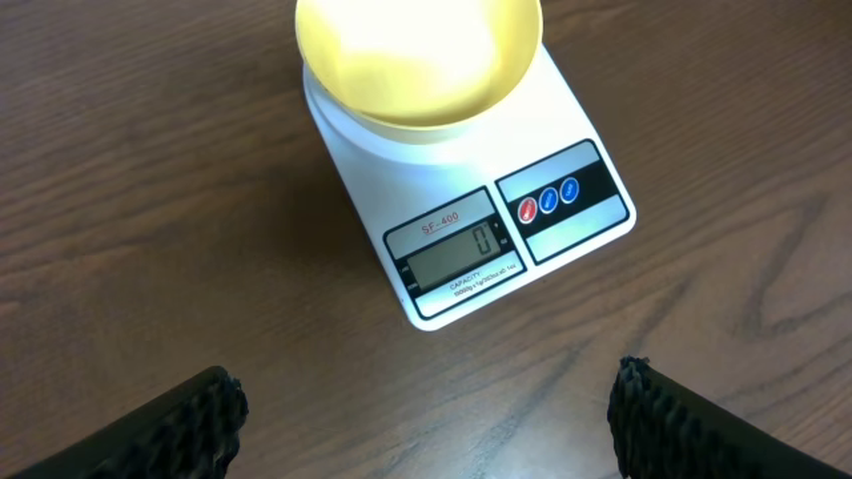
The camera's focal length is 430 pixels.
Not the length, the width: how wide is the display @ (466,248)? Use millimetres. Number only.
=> 20
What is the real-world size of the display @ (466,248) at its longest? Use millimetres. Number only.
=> 51
